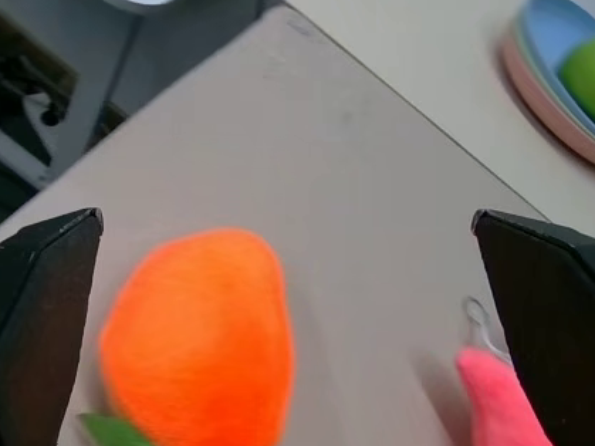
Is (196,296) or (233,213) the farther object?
(233,213)

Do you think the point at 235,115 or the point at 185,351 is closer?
the point at 185,351

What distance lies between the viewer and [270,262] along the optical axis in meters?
0.226

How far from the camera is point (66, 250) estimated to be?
0.266 ft

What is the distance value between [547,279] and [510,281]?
0.037ft

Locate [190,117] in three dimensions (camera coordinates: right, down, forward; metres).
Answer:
(-0.057, -0.057, 0.294)

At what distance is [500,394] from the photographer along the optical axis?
251mm

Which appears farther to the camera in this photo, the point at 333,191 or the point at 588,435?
the point at 333,191

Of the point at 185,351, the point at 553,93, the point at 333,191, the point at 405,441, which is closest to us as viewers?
the point at 185,351

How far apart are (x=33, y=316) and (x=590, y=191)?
512 millimetres

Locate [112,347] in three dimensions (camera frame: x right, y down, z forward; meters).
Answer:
(-0.063, 0.043, 0.189)

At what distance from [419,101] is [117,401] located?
32.8 centimetres

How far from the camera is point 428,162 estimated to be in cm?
39.8

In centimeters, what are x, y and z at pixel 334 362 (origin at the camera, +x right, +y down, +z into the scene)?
(1.6, 6.3, 25.8)

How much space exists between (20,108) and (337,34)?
0.916 meters

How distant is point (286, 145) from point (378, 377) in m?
0.136

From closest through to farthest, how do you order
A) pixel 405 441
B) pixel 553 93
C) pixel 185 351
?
pixel 185 351 < pixel 405 441 < pixel 553 93

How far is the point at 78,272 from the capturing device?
0.089 meters

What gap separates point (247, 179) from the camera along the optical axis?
0.291 meters

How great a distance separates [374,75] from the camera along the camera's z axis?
424 mm

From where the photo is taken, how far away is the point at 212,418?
0.597 ft

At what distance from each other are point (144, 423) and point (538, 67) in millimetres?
455

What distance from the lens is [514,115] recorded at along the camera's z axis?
50.1 cm
